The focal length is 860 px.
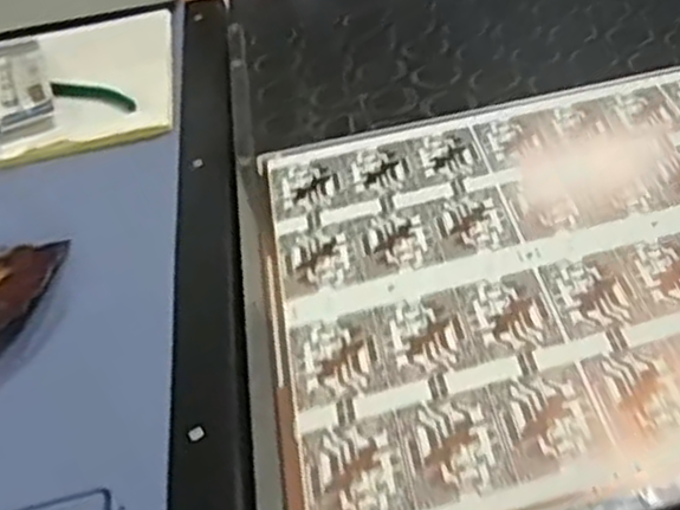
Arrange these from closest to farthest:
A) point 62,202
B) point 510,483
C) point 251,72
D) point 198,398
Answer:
point 510,483, point 198,398, point 62,202, point 251,72

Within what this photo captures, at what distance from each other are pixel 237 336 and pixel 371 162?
0.620ft

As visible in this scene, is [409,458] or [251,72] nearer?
[409,458]

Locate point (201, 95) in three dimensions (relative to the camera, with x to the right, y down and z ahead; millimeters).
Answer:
(-115, -139, 802)

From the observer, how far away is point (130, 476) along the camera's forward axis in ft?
1.605

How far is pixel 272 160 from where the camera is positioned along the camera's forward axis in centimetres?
69.5

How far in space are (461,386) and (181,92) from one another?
447 mm

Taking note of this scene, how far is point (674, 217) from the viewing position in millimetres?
550

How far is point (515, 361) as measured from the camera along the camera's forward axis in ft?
1.589

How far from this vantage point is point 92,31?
92.9 centimetres

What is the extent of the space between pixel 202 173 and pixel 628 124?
332mm

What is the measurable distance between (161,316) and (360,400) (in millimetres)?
163

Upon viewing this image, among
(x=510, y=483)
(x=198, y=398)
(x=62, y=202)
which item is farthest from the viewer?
(x=62, y=202)

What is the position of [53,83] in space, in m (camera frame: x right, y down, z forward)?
(-0.240, -0.148, 0.823)

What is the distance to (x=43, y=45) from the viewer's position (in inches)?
36.47

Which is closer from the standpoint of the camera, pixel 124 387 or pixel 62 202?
pixel 124 387

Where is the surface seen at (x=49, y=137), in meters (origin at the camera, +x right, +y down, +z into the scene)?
(-0.229, -0.095, 0.773)

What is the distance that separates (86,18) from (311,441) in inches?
26.34

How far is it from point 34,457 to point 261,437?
0.128 metres

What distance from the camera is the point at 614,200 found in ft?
1.883

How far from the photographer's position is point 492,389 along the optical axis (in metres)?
0.473

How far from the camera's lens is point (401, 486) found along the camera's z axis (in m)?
0.439

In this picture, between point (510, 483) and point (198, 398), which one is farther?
point (198, 398)
